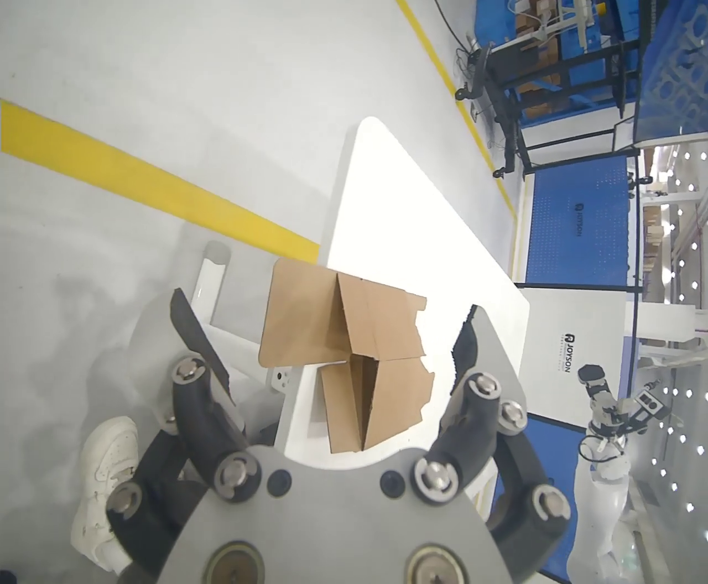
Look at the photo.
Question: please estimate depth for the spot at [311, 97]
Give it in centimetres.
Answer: 93.3 cm

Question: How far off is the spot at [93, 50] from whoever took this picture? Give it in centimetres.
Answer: 50.8 cm

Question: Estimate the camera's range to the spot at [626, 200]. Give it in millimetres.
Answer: 2533 mm

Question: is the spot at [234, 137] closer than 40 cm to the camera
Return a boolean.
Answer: False

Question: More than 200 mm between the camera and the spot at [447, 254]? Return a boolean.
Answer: True

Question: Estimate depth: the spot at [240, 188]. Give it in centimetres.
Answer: 77.9 cm

